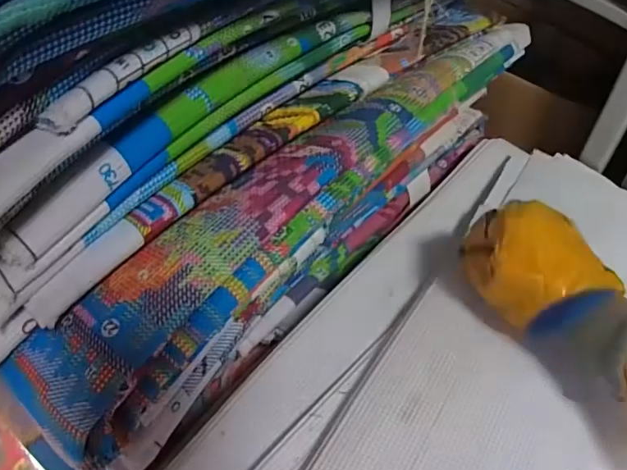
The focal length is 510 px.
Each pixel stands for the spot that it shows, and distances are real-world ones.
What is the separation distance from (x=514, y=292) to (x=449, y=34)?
0.799 feet

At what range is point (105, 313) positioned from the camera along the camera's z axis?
22.3 centimetres

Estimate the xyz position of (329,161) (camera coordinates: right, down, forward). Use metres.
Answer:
(0.008, -0.041, 0.287)

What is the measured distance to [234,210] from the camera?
0.863ft

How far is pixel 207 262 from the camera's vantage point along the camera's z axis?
0.788ft

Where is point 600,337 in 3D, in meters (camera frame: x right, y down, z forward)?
(0.152, 0.053, 0.235)

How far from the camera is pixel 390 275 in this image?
0.368 m

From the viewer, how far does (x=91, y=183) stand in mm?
219

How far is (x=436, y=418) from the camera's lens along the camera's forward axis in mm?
259

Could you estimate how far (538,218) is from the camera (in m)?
0.277

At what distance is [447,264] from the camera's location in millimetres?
367

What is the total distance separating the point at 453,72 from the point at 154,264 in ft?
0.834

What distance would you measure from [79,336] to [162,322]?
0.140 feet

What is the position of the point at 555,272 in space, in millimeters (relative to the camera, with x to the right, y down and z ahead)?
(133, 19, 257)

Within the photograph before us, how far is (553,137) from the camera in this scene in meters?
0.505
